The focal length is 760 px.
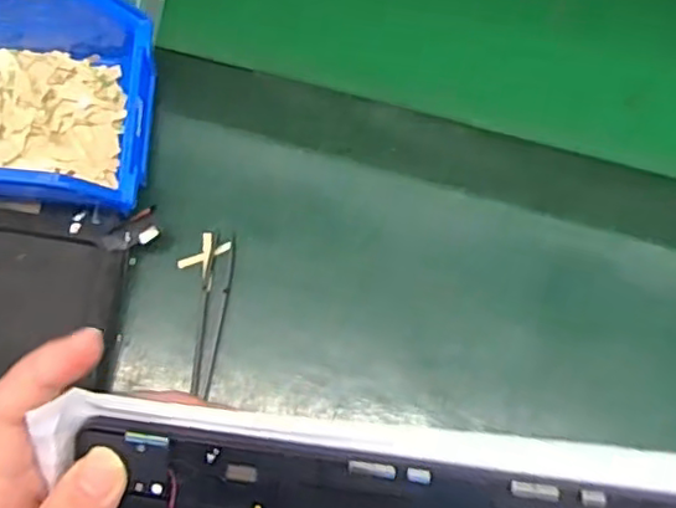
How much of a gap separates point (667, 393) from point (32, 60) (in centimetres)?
37.7

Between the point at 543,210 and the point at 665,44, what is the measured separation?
0.451 feet

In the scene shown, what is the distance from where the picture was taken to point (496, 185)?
0.417 metres

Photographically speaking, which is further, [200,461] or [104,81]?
[104,81]

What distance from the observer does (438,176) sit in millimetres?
415

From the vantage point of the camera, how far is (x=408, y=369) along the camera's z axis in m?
0.391

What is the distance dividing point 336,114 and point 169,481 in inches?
9.38

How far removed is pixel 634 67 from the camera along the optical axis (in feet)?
1.500

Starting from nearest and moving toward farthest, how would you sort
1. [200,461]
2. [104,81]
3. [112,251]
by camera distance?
[200,461], [112,251], [104,81]

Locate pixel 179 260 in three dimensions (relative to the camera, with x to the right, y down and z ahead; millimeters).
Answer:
(-85, 3, 397)

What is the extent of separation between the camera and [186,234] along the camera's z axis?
0.401 meters

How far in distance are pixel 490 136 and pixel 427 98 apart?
0.044 meters

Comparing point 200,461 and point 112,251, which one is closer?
point 200,461

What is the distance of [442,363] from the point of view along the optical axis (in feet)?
1.287

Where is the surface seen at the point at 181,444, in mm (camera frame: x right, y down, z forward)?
(-51, 61, 244)

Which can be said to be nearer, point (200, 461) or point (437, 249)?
point (200, 461)

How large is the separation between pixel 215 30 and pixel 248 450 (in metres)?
0.274

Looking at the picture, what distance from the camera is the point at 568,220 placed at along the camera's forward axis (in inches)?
16.21

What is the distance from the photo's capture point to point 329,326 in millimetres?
392

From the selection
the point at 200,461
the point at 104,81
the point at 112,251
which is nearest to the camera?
the point at 200,461

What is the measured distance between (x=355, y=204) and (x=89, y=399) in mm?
201

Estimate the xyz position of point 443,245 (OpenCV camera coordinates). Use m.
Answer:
(0.053, -0.005, 0.398)

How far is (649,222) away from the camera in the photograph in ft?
1.373
